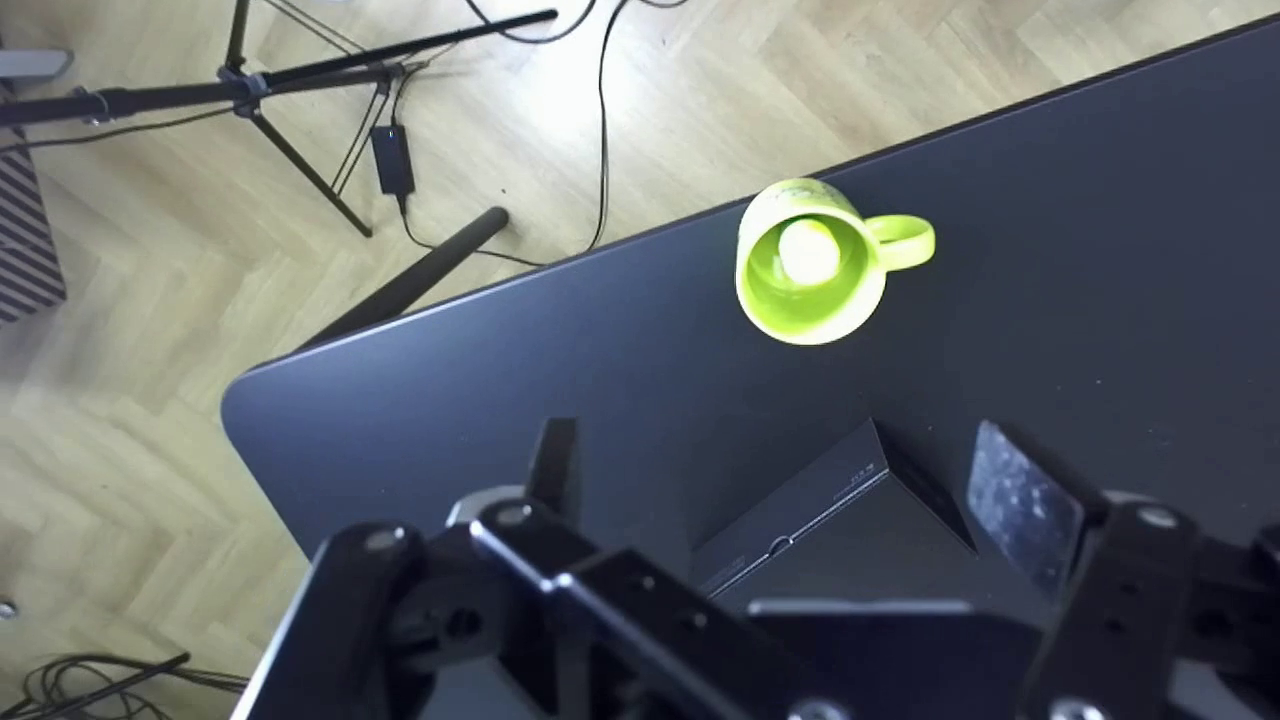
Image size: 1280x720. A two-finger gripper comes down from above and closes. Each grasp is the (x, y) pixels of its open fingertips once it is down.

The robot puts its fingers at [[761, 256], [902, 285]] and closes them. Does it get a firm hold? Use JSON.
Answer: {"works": false, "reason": "blocked"}

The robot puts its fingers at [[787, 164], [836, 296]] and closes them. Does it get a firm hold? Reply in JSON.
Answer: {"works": false, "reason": "blocked"}

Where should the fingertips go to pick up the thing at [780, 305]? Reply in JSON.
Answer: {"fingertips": [[740, 221], [886, 243]]}

